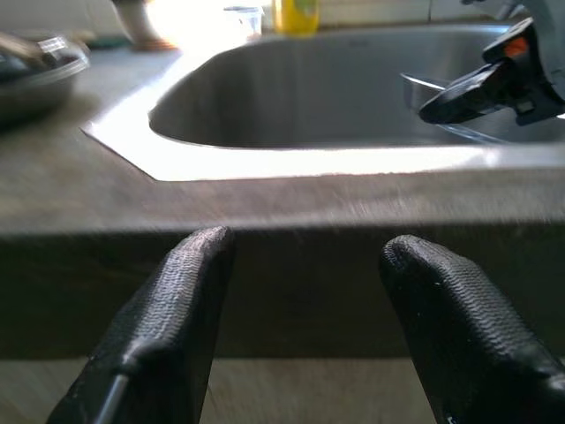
(1) Checking: how far is the surface at 49,116 from my camera right now in cm? Round it.
Solution: 24
(2) Report the depth value at the surface at 434,176. I need it in cm. Round it.
Solution: 14
(3) Depth of the surface at 350,198 from the viewer in cm? Round it.
Solution: 13
